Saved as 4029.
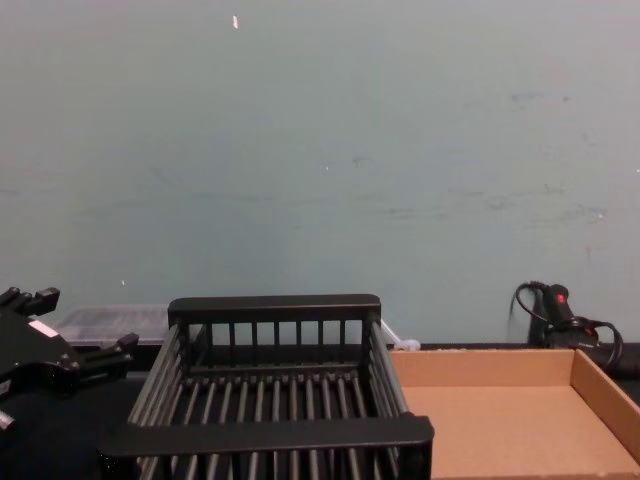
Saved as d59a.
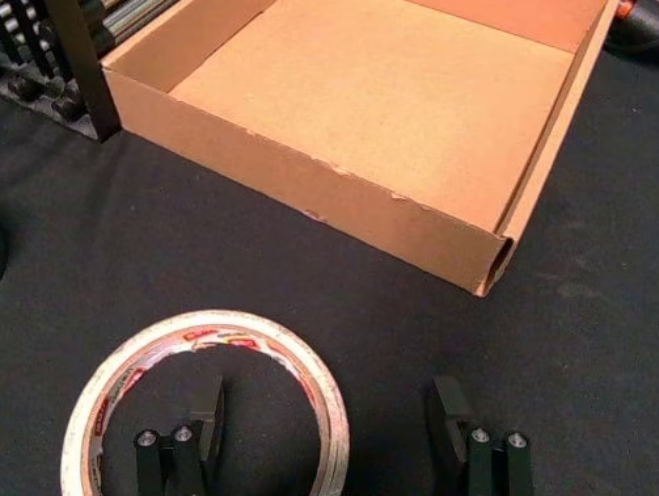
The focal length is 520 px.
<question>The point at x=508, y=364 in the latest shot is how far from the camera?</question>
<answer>0.198 m</answer>
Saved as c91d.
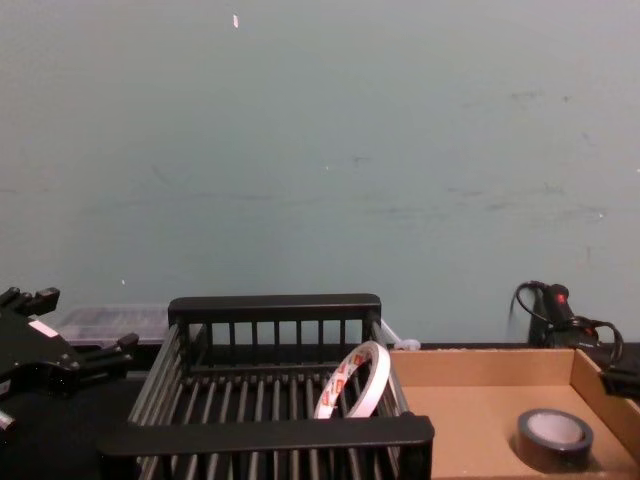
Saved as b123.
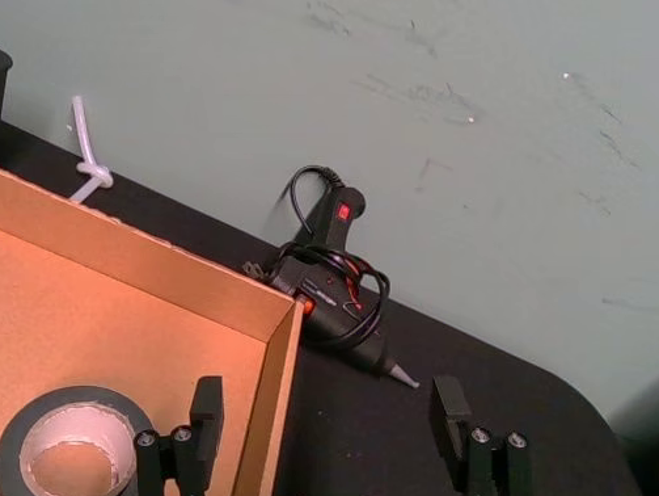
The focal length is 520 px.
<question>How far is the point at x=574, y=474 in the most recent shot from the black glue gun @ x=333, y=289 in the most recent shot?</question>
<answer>0.211 m</answer>
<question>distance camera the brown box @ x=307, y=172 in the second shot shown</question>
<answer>0.212 m</answer>
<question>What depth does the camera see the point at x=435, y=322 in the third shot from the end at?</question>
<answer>0.207 m</answer>
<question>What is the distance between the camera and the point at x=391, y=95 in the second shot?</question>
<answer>0.286 m</answer>
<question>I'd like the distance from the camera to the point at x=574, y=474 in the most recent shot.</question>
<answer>0.360 m</answer>
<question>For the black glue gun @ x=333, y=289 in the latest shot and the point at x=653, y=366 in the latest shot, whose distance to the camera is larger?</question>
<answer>the point at x=653, y=366 in the latest shot</answer>
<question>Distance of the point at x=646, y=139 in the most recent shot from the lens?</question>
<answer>0.351 m</answer>
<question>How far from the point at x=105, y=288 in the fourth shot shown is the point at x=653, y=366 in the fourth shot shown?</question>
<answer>0.454 m</answer>
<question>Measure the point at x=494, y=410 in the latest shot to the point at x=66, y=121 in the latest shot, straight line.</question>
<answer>0.378 m</answer>
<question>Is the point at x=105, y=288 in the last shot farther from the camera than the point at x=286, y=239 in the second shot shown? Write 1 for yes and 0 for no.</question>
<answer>1</answer>
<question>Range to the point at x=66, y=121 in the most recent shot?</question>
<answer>0.374 m</answer>
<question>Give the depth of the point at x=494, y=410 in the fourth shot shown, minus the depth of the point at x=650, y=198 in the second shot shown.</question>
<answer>0.124 m</answer>
